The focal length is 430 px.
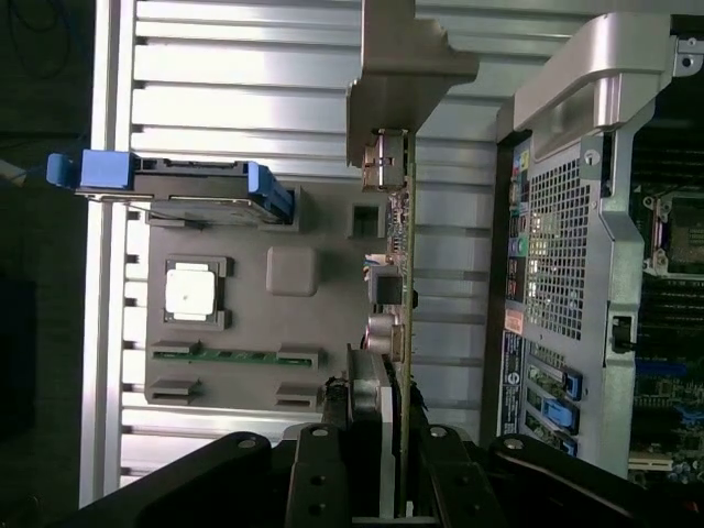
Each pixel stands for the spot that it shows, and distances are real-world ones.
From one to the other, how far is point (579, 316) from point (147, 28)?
43.1cm

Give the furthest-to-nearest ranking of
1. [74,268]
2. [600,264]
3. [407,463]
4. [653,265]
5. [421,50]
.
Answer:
[74,268]
[653,265]
[600,264]
[407,463]
[421,50]

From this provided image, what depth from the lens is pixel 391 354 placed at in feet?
0.45

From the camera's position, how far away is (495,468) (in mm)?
102

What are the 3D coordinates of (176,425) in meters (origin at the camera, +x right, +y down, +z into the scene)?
(-0.164, 0.146, 0.404)

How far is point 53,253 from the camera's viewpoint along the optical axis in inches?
51.65

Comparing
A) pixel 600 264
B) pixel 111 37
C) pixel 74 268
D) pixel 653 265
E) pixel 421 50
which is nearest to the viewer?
pixel 421 50

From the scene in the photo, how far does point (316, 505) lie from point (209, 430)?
36.5 centimetres

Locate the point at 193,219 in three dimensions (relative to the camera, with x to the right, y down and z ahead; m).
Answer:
(-0.127, -0.040, 0.348)

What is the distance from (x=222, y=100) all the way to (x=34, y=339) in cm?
130.9

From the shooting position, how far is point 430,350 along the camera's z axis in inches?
15.66

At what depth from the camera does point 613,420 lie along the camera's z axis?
227 mm

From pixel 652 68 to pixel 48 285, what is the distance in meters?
1.54

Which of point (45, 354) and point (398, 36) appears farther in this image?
point (45, 354)

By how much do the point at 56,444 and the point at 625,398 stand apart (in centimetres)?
159.5

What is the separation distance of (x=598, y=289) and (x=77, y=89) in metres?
1.55

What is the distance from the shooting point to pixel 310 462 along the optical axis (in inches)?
3.67

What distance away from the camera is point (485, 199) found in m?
0.39

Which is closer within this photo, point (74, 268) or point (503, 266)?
point (503, 266)

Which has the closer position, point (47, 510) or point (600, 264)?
point (600, 264)

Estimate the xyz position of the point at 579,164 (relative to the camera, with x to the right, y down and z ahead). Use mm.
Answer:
(128, -59, 241)

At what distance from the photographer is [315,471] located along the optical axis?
0.09m

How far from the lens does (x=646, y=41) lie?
222 mm
